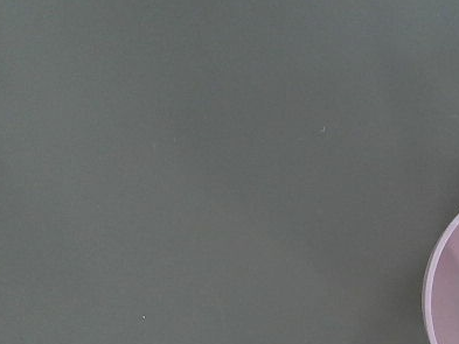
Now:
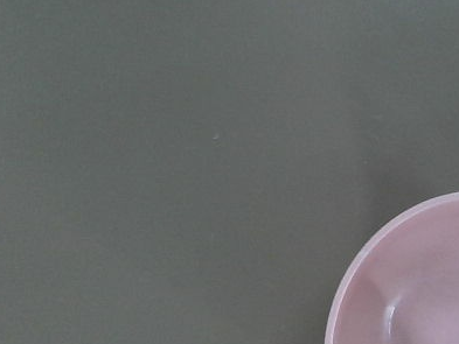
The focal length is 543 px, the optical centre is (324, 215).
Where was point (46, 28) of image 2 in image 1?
[189, 39]
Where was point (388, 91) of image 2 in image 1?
out of view
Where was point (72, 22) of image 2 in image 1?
[210, 35]
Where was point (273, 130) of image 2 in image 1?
[370, 125]
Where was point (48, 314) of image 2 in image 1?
[189, 271]
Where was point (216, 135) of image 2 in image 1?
[324, 129]
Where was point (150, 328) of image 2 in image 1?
[269, 285]
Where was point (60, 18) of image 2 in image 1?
[200, 31]
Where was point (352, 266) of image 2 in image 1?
[444, 234]
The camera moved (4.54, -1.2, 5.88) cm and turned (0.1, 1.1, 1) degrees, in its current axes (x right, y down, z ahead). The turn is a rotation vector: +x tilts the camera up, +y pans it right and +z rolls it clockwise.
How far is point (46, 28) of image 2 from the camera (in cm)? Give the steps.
Same point in image 1: (189, 39)
Lens distortion: small
Without the rotation = (189, 39) rotated by (-0.1, -1.1, -1) degrees = (175, 42)
Disparity in x = 175 - 46 = 129 px
Pixels from centre = 175 - 324 = -149 px
Depth = (focal length · move right - pixels from centre · move ahead) / disparity = (543 · 4.54 - (-149) · 5.88) / 129 = (2465.22 - (-876.12)) / 129 = 3341.34 / 129 = 25.9 cm
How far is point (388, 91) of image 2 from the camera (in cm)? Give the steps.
Same point in image 1: out of view, so can't triangulate
Depth by eye ≈ 27.7 cm
